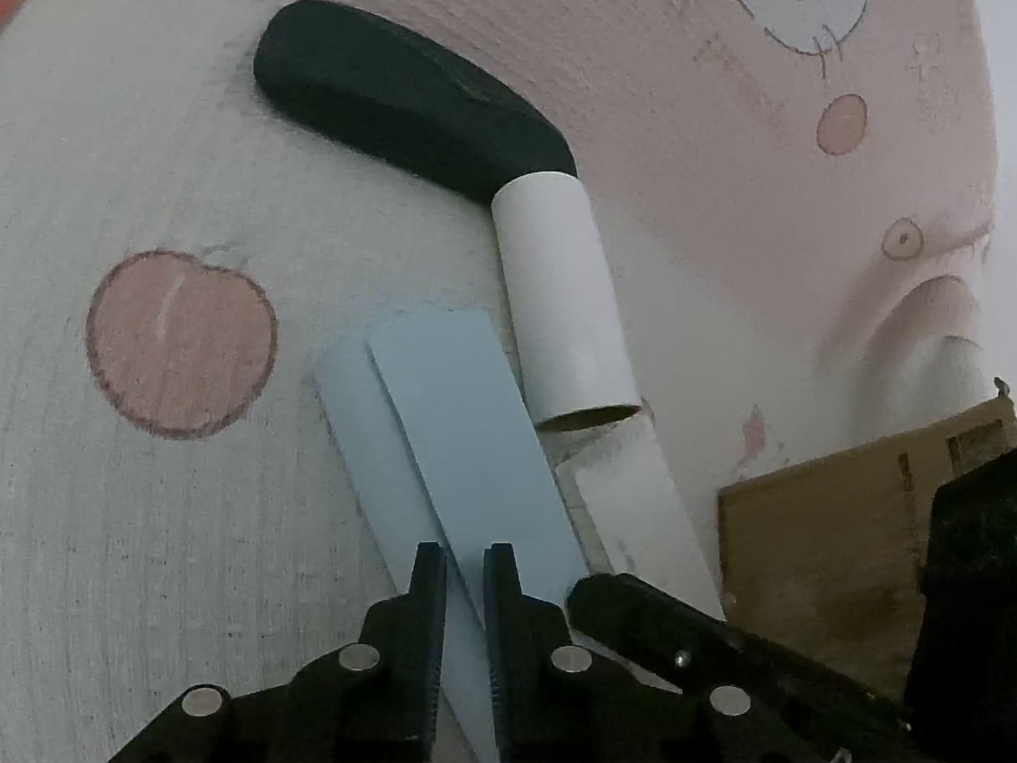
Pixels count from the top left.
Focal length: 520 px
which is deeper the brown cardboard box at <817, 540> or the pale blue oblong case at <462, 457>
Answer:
the brown cardboard box
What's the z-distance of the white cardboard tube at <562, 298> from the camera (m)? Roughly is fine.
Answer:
approximately 0.18 m
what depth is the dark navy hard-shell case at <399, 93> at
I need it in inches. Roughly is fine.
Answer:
approximately 6 in
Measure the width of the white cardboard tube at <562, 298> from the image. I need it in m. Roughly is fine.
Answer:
approximately 0.04 m
